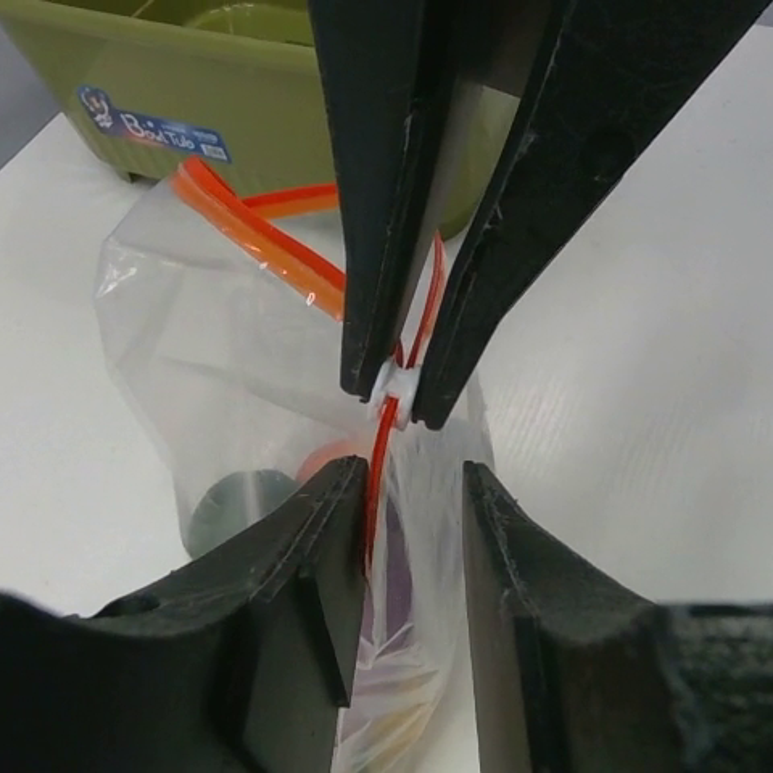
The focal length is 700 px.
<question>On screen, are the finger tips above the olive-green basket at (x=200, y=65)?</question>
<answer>no</answer>
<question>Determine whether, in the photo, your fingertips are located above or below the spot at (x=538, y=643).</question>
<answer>above</answer>
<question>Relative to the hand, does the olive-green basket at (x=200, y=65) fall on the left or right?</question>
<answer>left</answer>
